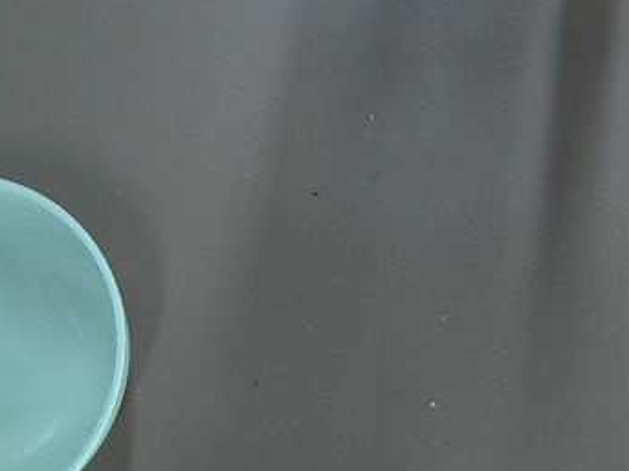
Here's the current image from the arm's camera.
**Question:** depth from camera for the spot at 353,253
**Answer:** Approx. 37.1 cm.

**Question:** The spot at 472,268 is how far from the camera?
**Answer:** Approx. 36.6 cm.

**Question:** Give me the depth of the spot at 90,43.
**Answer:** Approx. 40.7 cm.

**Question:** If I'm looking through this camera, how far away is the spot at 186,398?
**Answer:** Approx. 36.0 cm.

